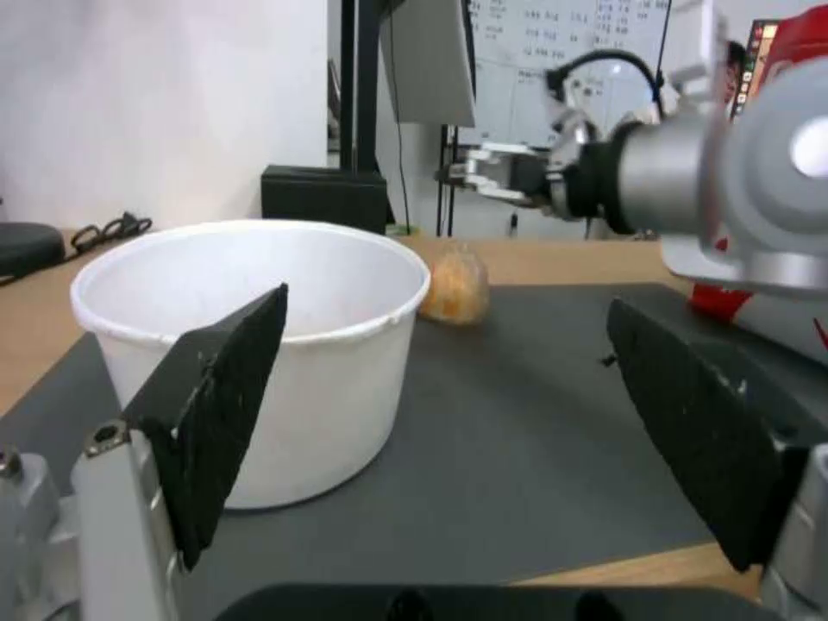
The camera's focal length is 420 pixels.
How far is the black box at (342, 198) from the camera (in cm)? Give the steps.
Physical size ≈ 20.0 cm
Opposite edges: (261, 189), (386, 204)
Size in the image = sqrt((386 - 261)^2 + (204 - 189)^2) = 126 px
Depth = focal length * physical size / size in the image = 420 * 20.0 / 126 = 66.7 cm
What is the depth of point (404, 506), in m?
0.268
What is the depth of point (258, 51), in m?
0.725
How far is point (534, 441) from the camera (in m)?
0.333
